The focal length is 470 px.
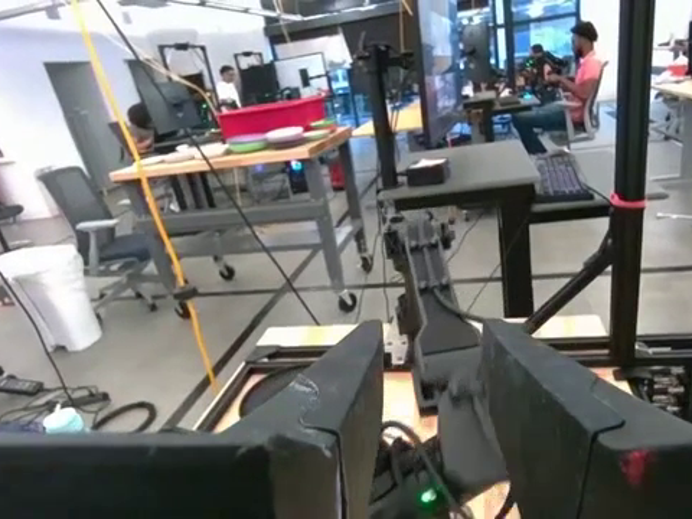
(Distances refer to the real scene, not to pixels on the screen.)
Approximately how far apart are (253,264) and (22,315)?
1682 mm

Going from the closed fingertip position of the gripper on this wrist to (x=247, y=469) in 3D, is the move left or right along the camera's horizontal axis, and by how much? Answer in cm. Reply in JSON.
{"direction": "left", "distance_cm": 2.9}

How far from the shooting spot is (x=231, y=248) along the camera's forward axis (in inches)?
123.55

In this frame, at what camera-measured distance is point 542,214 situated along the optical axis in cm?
129.9

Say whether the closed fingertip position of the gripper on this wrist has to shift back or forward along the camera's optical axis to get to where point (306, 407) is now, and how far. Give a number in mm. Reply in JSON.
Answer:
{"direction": "back", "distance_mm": 41}

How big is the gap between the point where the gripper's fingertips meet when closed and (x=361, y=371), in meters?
0.035

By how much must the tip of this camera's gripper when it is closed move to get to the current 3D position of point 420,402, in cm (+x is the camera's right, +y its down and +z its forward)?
(4.0, 9.8, 27.1)

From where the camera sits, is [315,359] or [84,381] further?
[84,381]

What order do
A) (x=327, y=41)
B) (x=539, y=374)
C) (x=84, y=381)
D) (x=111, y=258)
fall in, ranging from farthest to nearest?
(x=327, y=41)
(x=111, y=258)
(x=84, y=381)
(x=539, y=374)

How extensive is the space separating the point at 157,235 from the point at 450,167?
6.892 feet

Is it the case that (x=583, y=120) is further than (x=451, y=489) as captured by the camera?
Yes

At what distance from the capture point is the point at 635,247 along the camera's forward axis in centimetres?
70.0

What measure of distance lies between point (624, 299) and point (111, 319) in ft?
11.061

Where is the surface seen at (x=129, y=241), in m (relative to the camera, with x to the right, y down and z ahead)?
(-1.525, -0.127, 3.476)

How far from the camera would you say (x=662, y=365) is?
77.7 centimetres

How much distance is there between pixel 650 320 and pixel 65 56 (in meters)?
6.556

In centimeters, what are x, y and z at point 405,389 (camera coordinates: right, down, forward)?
(11.3, 24.4, 86.4)

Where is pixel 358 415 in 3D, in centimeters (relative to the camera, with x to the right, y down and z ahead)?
(0.2, 2.5, 7.4)

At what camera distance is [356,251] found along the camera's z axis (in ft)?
11.892

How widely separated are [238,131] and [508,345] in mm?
2979

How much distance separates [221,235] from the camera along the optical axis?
129.37 inches

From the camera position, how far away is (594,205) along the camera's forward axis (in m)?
1.239

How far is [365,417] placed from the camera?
0.261ft

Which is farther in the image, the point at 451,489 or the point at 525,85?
the point at 525,85

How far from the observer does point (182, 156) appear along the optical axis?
2.874 m

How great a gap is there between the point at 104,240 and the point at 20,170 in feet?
9.798

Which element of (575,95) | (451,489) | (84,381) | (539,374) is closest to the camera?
(539,374)
